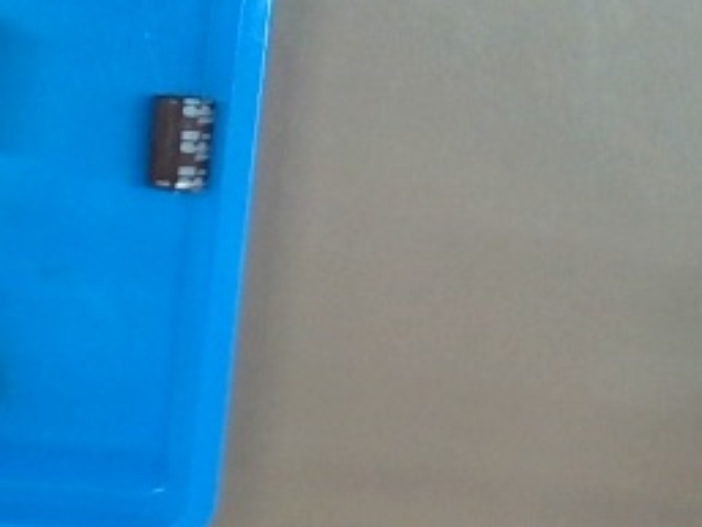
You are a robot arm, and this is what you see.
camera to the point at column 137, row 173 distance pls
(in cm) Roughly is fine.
approximately 51 cm

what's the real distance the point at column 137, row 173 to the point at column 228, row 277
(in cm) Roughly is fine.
approximately 7 cm

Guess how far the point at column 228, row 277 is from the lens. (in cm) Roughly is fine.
approximately 51 cm

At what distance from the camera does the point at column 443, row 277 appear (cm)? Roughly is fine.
approximately 55 cm

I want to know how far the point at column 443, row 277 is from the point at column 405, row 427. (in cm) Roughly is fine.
approximately 8 cm

